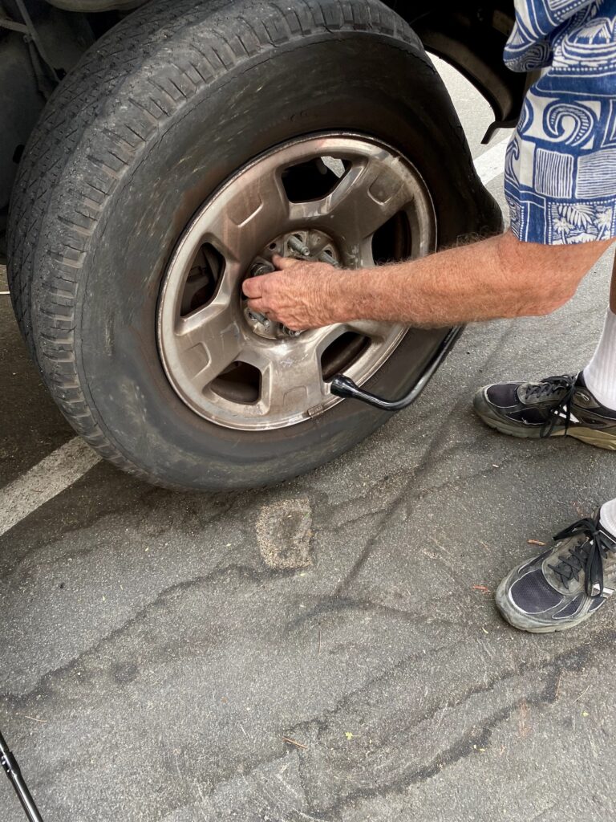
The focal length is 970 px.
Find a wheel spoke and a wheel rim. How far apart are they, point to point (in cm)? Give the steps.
Wheel spoke: pixel (360, 200), depth ≈ 135.0 cm
Wheel rim: pixel (258, 228), depth ≈ 129.4 cm
Offset across the image ≈ 14.7 cm
Depth offset = 135.0 − 129.4 = 5.6 cm
Distance = √(offset across the image² + depth offset²) = √(14.7² + 5.6²) = 15.7 cm
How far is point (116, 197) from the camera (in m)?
1.142
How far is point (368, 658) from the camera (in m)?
1.327
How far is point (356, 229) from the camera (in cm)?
138.9
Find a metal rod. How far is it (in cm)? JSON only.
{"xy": [415, 391], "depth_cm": 149.3}
